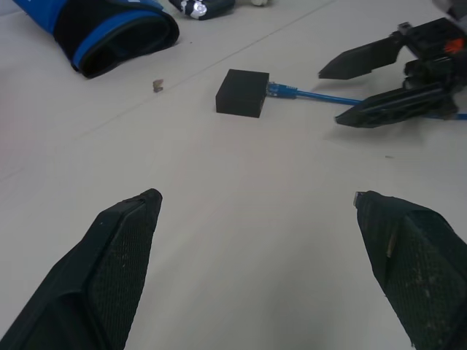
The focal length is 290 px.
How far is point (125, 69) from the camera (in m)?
0.330
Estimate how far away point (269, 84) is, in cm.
28.7
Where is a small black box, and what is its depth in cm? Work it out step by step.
Location: (241, 96)
Endpoints: (219, 89), (265, 95)
Apparent span = sqrt((265 - 219)^2 + (95 - 89)^2) = 46 px
Actual span: about 4.5 cm
Depth = focal length * actual span / apparent span = 290 * 4.5 / 46 = 28.4 cm
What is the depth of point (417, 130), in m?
0.250
